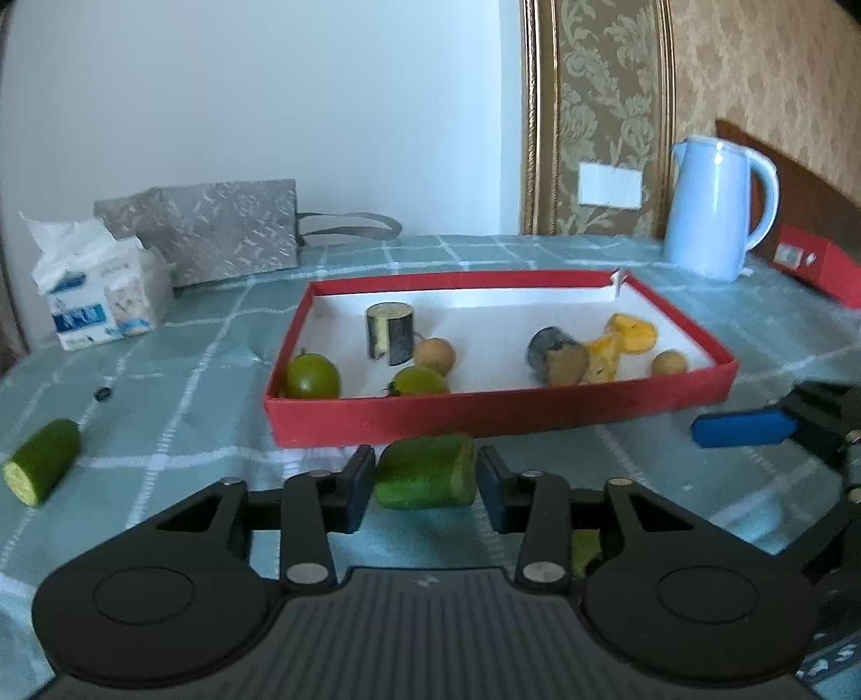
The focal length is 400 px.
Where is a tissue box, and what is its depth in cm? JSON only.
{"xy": [96, 301], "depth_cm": 30.7}
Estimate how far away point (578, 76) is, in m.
0.63
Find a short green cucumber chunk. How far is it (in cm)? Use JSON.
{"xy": [427, 471], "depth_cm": 14.1}
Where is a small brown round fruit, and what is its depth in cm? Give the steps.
Location: (435, 355)
Endpoints: (415, 346), (455, 362)
Span in the image = √((455 − 415)² + (362 − 346)²) = 43 px
Physical span ≈ 2.9 cm
Distance = focal length × physical span / span in the image = 400 × 2.9 / 43 = 27.0 cm
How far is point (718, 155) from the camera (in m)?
0.46
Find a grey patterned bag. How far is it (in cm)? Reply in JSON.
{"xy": [216, 230], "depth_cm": 44.2}
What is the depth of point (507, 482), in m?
0.10
